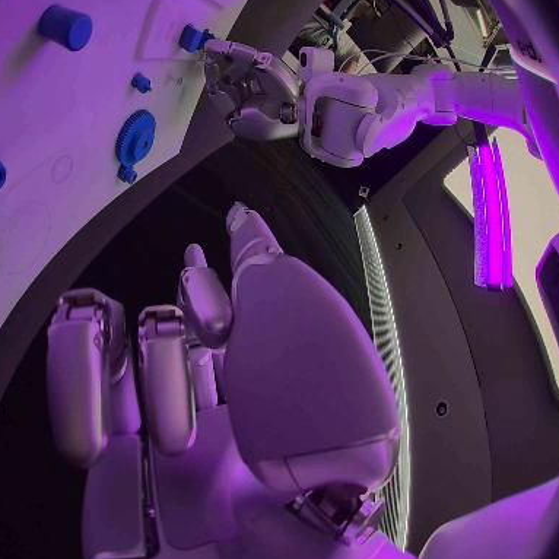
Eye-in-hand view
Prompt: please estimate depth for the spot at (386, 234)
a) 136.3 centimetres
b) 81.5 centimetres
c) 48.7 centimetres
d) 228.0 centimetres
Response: d

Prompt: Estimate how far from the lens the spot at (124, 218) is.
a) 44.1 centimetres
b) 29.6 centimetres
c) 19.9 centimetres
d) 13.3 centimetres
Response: b

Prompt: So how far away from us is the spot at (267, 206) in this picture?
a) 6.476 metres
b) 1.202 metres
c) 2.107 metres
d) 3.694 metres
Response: b

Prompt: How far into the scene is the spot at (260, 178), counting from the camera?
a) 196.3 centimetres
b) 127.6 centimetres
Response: b

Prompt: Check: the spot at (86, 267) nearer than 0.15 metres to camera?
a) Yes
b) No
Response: b

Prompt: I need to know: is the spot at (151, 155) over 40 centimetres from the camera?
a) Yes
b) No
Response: b

